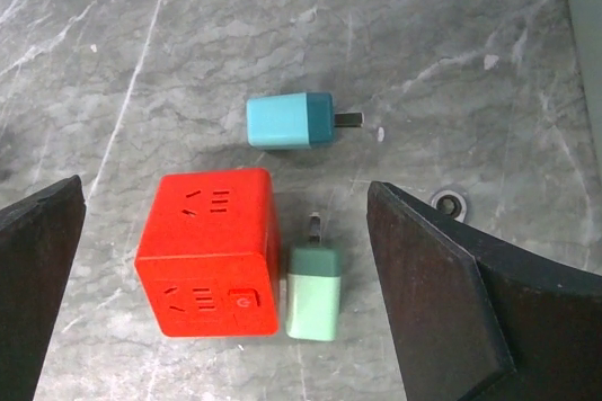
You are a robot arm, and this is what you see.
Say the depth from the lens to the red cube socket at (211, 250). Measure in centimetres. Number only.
21.3

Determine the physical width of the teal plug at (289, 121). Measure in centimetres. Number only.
2.8

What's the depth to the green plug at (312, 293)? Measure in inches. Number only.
9.5

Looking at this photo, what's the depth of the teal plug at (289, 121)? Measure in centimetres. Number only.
25.2

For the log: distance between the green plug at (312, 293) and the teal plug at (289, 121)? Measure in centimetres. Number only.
8.7

